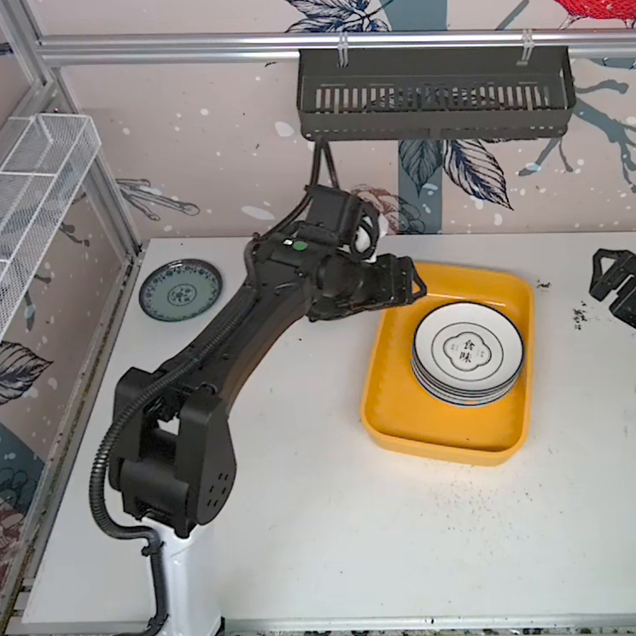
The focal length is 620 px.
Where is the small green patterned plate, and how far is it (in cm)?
(182, 289), 115.1 cm
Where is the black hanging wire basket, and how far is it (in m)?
(346, 93), 0.952 m
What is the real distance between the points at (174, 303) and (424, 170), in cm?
52.1
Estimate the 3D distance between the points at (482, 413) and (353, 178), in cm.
50.1
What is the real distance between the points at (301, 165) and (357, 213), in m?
0.436
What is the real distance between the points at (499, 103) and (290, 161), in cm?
39.0
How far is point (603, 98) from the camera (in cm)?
103.9
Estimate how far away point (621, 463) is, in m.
0.940
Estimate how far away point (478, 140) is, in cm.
111.6
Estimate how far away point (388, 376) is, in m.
1.017
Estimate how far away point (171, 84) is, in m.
1.015
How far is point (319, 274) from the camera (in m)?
0.663
